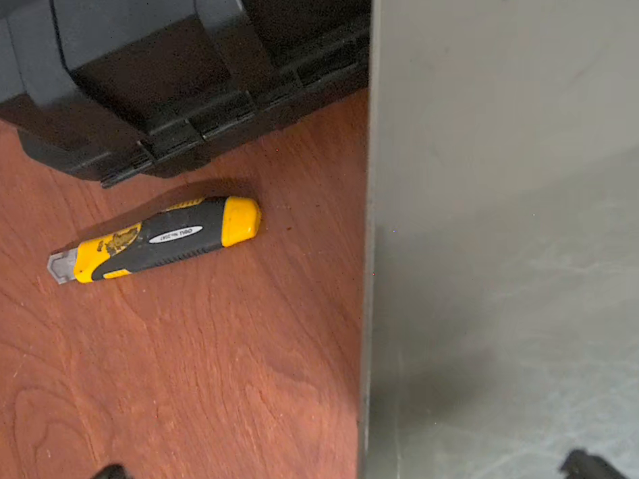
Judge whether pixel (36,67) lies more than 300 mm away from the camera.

No

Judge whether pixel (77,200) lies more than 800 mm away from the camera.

No

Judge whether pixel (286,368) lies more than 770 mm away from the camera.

No

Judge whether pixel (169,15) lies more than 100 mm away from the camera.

Yes

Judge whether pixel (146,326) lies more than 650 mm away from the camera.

No

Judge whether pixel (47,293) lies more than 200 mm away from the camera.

Yes

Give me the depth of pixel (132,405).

353 mm

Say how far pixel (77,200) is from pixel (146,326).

106 mm

